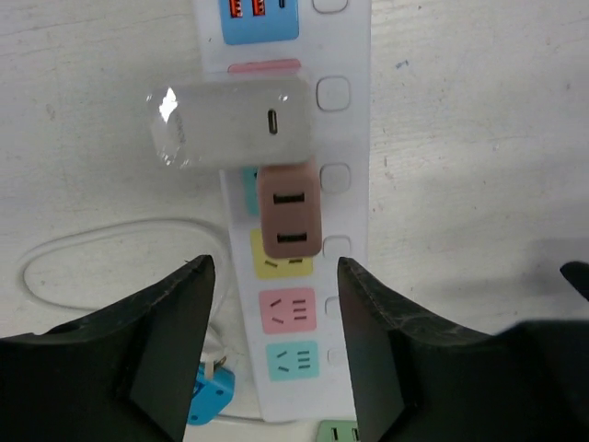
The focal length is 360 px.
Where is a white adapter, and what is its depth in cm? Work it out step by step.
Location: (232, 120)
Edges: (150, 127), (310, 113)
Apparent size = √((310 - 150)² + (127 - 113)²) = 161 px
Real size ≈ 5.4 cm
Distance = focal length · real size / apparent size = 360 · 5.4 / 161 = 12.1 cm
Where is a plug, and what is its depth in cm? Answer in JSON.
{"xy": [213, 393], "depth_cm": 27.4}
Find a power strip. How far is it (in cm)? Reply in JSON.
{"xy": [297, 350], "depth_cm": 23.8}
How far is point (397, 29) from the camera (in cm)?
18.6
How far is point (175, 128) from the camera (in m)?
0.12
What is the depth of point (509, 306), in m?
0.27
